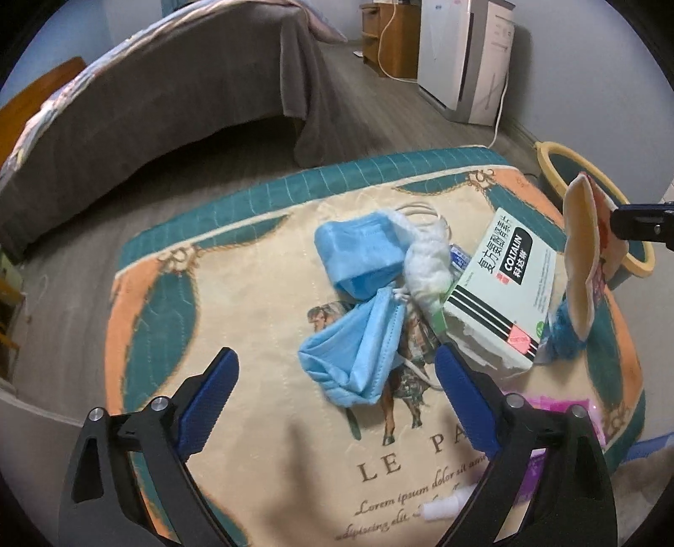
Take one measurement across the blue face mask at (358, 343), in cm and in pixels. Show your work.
Real size ≈ 4.7 cm
Edge pixels: (341, 318), (386, 383)
Apparent size = sqrt((386 - 341)^2 + (383 - 318)^2) = 79 px
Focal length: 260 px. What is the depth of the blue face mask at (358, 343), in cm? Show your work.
Depth = focal length * real size / apparent size = 260 * 4.7 / 79 = 15.5 cm
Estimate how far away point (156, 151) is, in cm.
55.4
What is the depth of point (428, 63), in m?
0.794
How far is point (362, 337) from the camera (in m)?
0.150
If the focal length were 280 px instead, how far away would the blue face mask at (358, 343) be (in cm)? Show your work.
Depth = focal length * real size / apparent size = 280 * 4.7 / 79 = 16.7 cm
